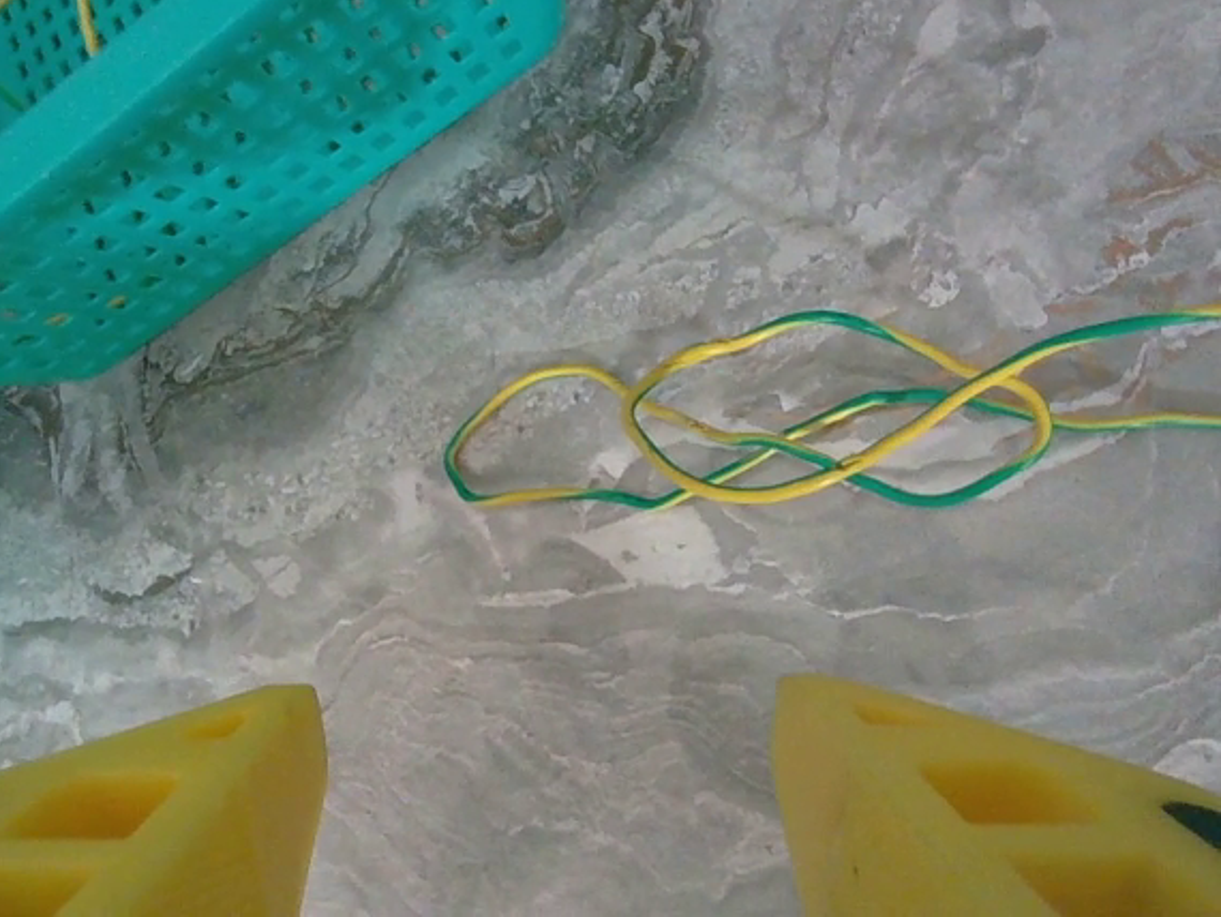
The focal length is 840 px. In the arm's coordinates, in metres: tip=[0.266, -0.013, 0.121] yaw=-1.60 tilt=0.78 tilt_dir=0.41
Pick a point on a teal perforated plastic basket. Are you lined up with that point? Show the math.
Teal perforated plastic basket: pixel (294, 48)
Where the gripper would land, going straight down: (728, 663)
Gap right in the image: about -0.063 m
Gap up in the image: about 0.123 m
Image right, in the arm's axes = (cos(yaw), sin(yaw)) = (cos(-1.60), sin(-1.60)) = (-0.029, -1.000)
Image up, in the arm's axes = (-sin(yaw), cos(yaw)) = (1.000, -0.029)
Move = gap right * image right + gap up * image up = -0.063 * (-0.029, -1.000) + 0.123 * (1.000, -0.029) = (0.125, 0.059) m
New position = tip + move = (0.266, -0.013) + (0.125, 0.059) = (0.391, 0.046) m
Length of the move = sqrt(0.125^2 + 0.059^2) = 0.138 m
Lined up (within 0.02 m)? 0.138 >= 0.02, so no
